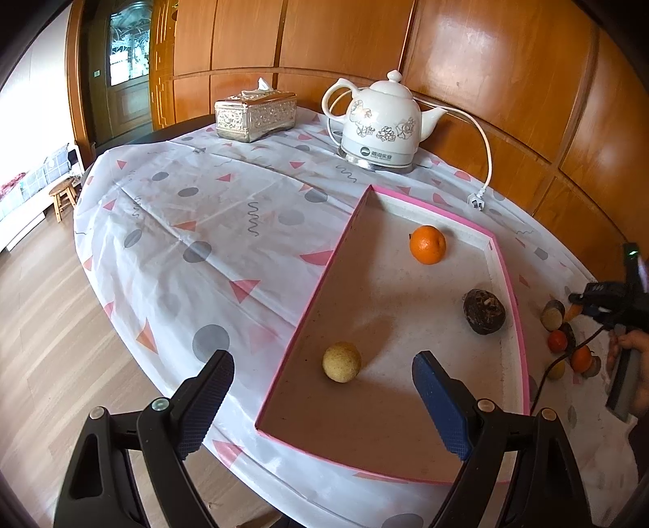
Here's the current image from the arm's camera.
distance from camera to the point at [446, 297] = 0.22 meters.
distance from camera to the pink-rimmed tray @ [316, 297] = 0.18 meters.
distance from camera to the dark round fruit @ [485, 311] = 0.19 meters.
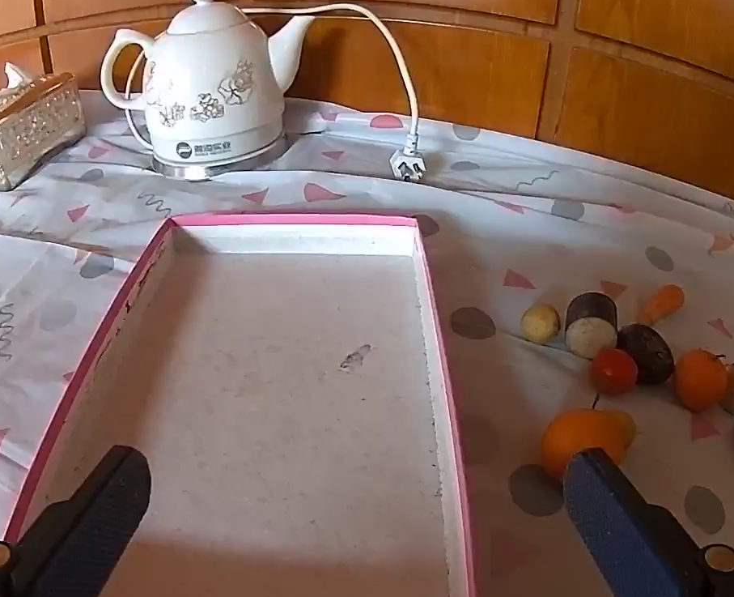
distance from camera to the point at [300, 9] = 0.50 meters.
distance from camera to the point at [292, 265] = 0.35 meters.
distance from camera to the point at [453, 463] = 0.20 meters.
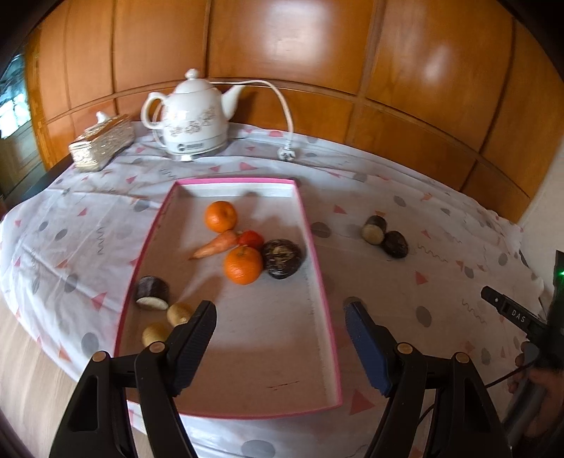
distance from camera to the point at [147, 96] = 0.45 meters.
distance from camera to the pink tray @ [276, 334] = 0.19 meters.
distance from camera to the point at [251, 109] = 0.46 meters.
